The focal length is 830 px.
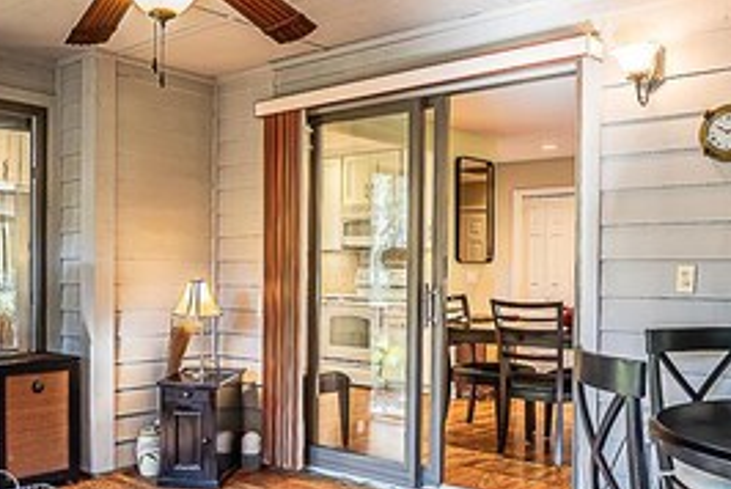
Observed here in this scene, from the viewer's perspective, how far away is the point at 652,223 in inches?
156

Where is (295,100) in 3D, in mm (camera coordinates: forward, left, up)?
(5131, 456, 885)

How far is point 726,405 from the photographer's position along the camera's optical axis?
311 centimetres

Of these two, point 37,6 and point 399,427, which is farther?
point 399,427

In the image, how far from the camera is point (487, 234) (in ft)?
29.5

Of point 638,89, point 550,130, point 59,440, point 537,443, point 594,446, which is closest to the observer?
point 594,446

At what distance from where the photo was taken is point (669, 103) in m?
3.95

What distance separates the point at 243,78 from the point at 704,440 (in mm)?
3955

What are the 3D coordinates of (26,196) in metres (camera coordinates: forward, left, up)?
(5.10, 2.19, 0.31)

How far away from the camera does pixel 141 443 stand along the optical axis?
4945 mm

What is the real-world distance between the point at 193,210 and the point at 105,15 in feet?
8.43

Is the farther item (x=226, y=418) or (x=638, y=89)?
(x=226, y=418)

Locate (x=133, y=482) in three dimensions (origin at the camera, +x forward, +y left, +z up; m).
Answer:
(4.81, 1.41, -1.44)

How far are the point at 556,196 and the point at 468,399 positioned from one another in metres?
2.73

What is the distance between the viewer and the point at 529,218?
9.18 m

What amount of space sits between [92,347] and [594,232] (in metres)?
2.95

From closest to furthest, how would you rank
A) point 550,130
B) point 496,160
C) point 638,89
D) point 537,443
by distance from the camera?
point 638,89 → point 537,443 → point 550,130 → point 496,160

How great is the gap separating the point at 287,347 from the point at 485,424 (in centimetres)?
244

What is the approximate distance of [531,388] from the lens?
553 centimetres

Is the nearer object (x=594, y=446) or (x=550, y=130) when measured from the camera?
(x=594, y=446)

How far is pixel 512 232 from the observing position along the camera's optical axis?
9.27 m

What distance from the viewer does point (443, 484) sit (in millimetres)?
4777

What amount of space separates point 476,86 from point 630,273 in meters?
1.29
